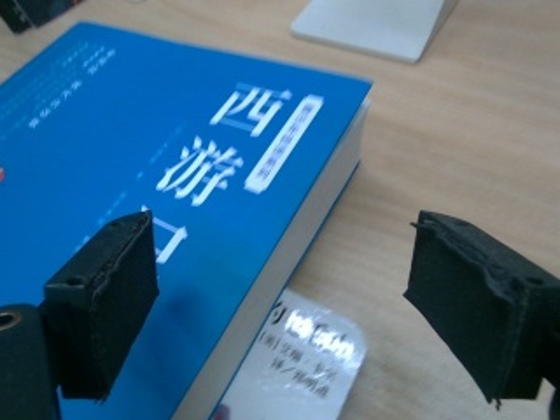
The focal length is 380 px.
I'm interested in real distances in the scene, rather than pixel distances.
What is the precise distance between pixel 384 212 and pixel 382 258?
0.070ft

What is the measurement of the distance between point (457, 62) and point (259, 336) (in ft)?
0.58

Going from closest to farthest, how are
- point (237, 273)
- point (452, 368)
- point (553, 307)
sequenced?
point (553, 307), point (237, 273), point (452, 368)

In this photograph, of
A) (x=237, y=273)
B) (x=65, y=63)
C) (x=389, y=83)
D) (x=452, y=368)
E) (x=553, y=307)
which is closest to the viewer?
(x=553, y=307)

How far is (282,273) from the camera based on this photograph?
0.431ft

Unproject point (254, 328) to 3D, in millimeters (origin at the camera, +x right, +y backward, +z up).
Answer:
(-9, -126, -39)

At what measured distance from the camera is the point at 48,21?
11.65 inches

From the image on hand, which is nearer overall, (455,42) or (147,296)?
(147,296)

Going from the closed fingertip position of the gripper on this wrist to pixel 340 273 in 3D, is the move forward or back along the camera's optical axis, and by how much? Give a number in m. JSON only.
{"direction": "forward", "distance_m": 0.040}

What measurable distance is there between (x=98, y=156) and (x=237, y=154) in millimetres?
54

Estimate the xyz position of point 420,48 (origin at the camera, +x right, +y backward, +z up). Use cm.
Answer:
(7.6, -21.2, 8.8)

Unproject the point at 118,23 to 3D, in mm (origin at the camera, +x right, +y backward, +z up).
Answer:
(-123, -279, 142)

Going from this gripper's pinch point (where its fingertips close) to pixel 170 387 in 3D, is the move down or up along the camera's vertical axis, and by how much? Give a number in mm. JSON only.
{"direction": "down", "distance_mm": 38}

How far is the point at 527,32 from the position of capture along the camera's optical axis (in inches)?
8.45

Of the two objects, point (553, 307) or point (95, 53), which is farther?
point (95, 53)

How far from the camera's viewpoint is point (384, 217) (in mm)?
164

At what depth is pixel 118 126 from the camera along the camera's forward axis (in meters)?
0.15

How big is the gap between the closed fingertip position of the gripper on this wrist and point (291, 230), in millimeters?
8

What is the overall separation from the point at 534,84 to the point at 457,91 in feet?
0.12

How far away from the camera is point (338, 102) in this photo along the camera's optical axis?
0.14 metres

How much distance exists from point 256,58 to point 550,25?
0.553 feet

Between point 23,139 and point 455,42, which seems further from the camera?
point 455,42

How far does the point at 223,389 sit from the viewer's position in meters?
0.12

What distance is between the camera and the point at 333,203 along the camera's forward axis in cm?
16.3

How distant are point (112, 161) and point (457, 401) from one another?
14.3 cm

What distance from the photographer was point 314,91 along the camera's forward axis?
5.66 inches

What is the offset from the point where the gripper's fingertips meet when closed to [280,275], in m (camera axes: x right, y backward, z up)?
(0.000, -0.018, -0.016)
